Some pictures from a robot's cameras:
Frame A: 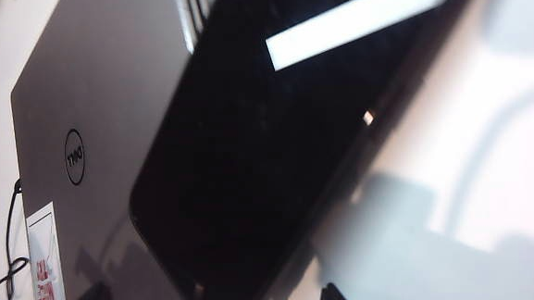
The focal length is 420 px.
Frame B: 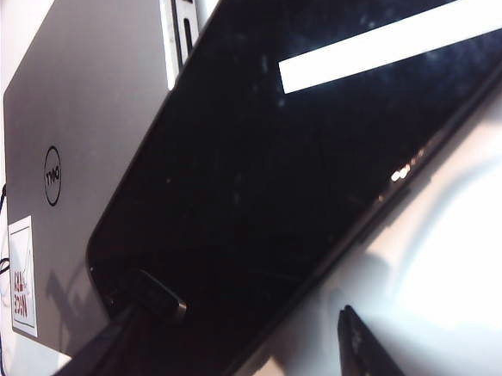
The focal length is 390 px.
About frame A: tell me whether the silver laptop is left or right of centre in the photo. left
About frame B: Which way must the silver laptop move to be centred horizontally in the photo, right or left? right
